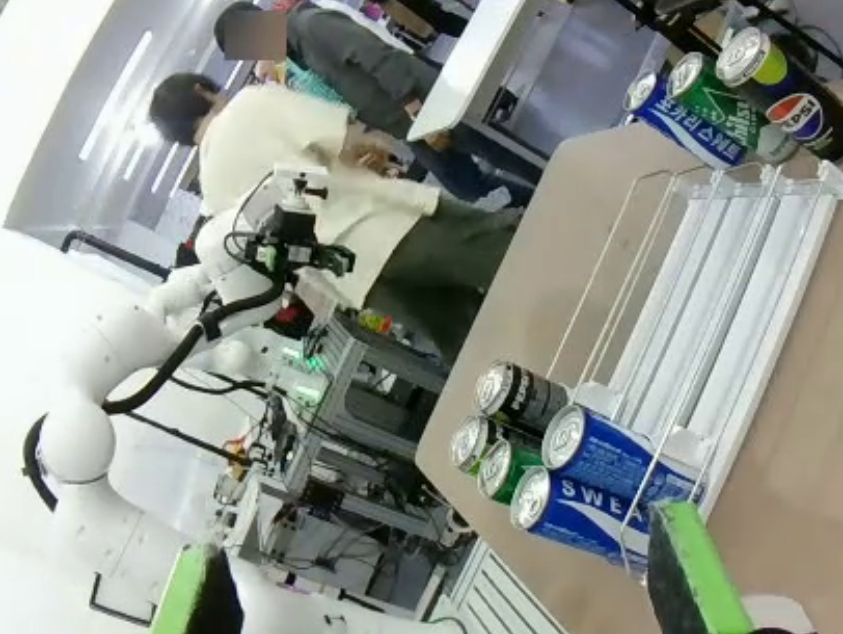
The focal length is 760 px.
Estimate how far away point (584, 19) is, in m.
4.00
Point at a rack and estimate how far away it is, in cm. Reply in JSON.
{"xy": [684, 352], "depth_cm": 70.2}
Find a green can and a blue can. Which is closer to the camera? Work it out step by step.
Green can: at (507, 460), depth ≈ 62.8 cm
Blue can: at (567, 512), depth ≈ 55.4 cm
Compare the depths: 55.4 < 62.8
Closer: blue can
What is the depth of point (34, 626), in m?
3.20
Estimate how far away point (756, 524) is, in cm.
54.1
